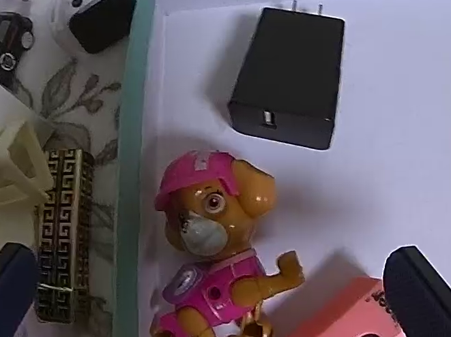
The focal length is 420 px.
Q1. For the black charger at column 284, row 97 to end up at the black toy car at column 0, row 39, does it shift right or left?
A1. left

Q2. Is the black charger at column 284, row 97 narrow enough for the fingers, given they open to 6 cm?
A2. yes

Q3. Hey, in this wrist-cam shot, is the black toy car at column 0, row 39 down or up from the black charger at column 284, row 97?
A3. up

